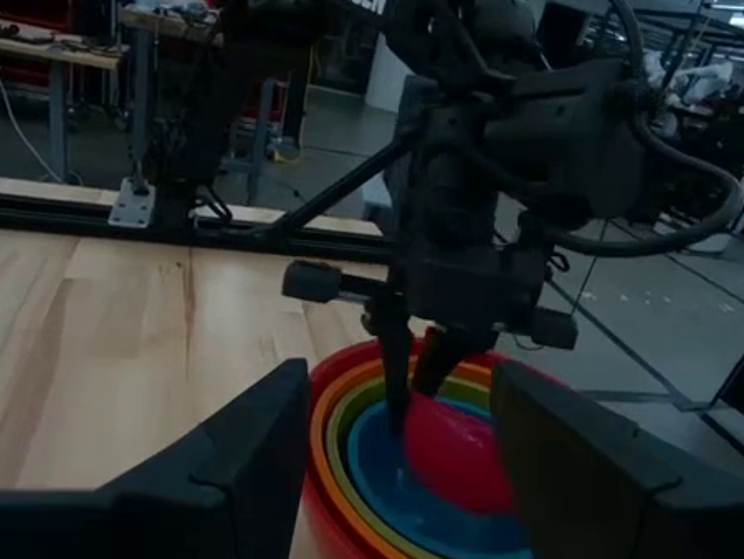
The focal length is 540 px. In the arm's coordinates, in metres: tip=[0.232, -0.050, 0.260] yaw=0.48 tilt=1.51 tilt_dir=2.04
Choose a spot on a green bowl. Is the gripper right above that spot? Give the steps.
Green bowl: pixel (460, 389)
Going straight down, the gripper lands: below the image
Gap right in the image ≈ 0.101 m
Gap up in the image ≈ 0.266 m
Image right, in the arm's axes = (cos(yaw), sin(yaw)) = (cos(0.48), sin(0.48)) = (0.887, 0.462)
Image up, in the arm's axes = (-sin(yaw), cos(yaw)) = (-0.462, 0.887)
Move = gap right × image right + gap up × image up = 0.101 × (0.887, 0.462) + 0.266 × (-0.462, 0.887) = (-0.033, 0.283) m
New position = tip + move = (0.232, -0.050) + (-0.033, 0.283) = (0.199, 0.233) m
Distance to move = √((-0.033)² + 0.283²) = 0.285 m
Lined up (within 0.02 m)? 0.285 ≥ 0.02, so no
